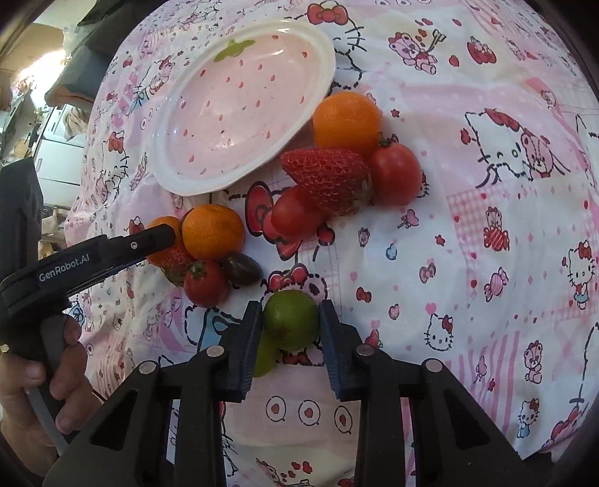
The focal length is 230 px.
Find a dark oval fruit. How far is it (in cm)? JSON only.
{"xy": [242, 268], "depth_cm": 13.8}
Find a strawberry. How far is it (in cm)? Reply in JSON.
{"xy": [326, 180], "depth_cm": 9.7}
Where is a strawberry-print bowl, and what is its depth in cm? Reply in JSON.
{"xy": [318, 56], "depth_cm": 13.2}
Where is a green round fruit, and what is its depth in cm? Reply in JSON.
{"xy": [290, 318], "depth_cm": 11.0}
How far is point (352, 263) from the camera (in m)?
0.121
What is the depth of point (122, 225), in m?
0.217
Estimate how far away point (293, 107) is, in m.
0.155
